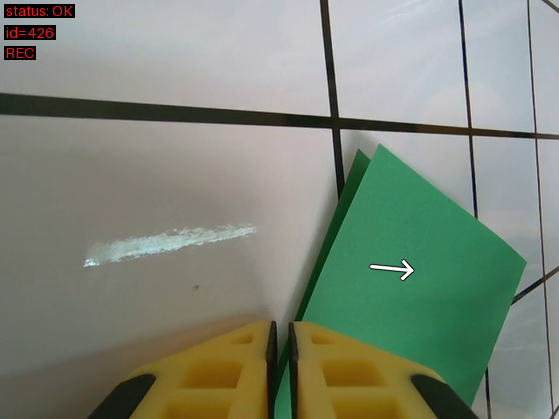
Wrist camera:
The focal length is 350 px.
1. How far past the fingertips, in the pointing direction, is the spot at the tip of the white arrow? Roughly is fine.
Roughly 5 cm.
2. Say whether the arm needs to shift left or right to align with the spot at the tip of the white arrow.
Right.
